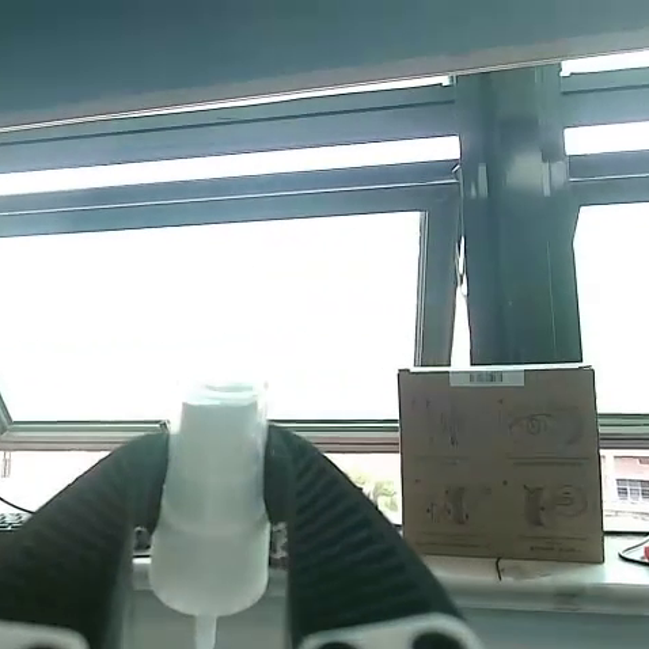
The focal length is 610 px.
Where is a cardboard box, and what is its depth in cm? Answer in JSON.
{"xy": [500, 467], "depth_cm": 61.3}
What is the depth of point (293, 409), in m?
1.115
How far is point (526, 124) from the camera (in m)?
0.750
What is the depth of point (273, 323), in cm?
102.2
